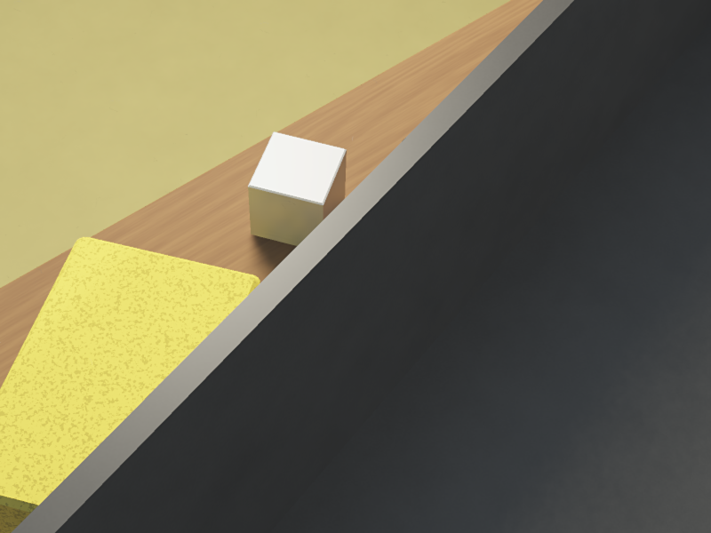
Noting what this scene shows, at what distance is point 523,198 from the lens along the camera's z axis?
0.46 m

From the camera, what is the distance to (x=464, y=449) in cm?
43.4

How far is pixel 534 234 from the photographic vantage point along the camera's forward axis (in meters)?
0.49

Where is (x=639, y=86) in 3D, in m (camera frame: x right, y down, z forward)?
(0.115, -0.073, 0.522)

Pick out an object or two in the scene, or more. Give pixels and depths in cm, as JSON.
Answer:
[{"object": "cube", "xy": [295, 187], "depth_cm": 46.9}]

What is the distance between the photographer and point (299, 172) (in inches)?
18.63

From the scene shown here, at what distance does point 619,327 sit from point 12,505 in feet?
0.73

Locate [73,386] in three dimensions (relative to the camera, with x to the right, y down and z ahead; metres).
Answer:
(-0.088, 0.038, 0.400)

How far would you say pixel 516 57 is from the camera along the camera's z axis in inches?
15.03

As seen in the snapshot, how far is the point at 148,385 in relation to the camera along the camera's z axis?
1.317 feet

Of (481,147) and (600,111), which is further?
(600,111)

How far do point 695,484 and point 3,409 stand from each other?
0.23 metres

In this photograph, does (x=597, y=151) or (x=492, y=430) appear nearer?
(x=492, y=430)

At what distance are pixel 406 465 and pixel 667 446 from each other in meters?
0.09

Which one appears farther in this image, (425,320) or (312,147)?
(312,147)

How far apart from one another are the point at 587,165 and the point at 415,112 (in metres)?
0.07

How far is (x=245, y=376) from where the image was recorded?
0.33 meters

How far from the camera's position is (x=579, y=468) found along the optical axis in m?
0.43
